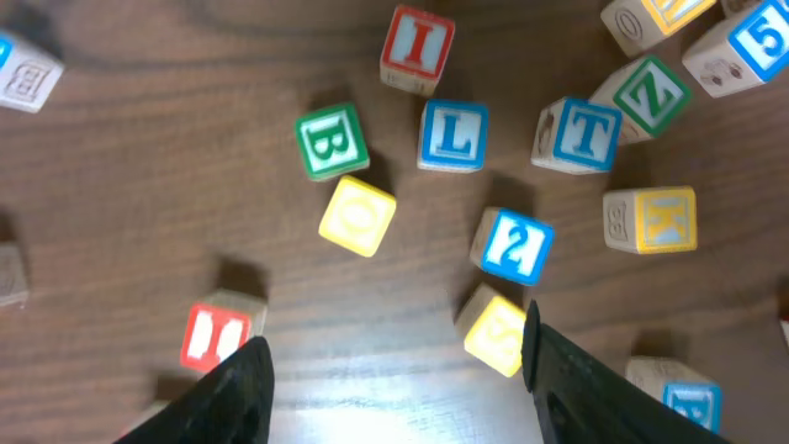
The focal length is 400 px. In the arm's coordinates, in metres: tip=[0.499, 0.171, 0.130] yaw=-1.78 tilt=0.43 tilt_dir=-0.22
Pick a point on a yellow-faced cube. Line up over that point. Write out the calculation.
Yellow-faced cube: pixel (491, 321)
Spot straight below the gripper: (391, 283)
Error right in the image ≈ 0.049 m
Error up in the image ≈ -0.014 m
Image right, in the arm's axes = (cos(yaw), sin(yaw)) = (cos(-1.78), sin(-1.78)) = (-0.208, -0.978)
Image up, in the arm's axes = (-sin(yaw), cos(yaw)) = (0.978, -0.208)
Move = error right × image right + error up × image up = 0.049 × (-0.208, -0.978) + (-0.014) × (0.978, -0.208) = (-0.024, -0.045) m
New position = tip + move = (0.499, 0.171) + (-0.024, -0.045) = (0.475, 0.126) m
Distance to move = √((-0.024)² + (-0.045)²) = 0.051 m
Lined up before the move (within 0.02 m)? 0.051 ≥ 0.02, so no
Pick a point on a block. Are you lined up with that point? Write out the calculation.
Block: pixel (360, 211)
Spot straight below the gripper: (391, 283)
Error right in the image ≈ -0.014 m
Error up in the image ≈ 0.039 m
Image right, in the arm's axes = (cos(yaw), sin(yaw)) = (cos(-1.78), sin(-1.78)) = (-0.208, -0.978)
Image up, in the arm's axes = (-sin(yaw), cos(yaw)) = (0.978, -0.208)
Move = error right × image right + error up × image up = -0.014 × (-0.208, -0.978) + 0.039 × (0.978, -0.208) = (0.041, 0.006) m
New position = tip + move = (0.499, 0.171) + (0.041, 0.006) = (0.540, 0.177) m
Distance to move = √(0.041² + 0.006²) = 0.041 m
Lined up (within 0.02 m)? 0.041 ≥ 0.02, so no
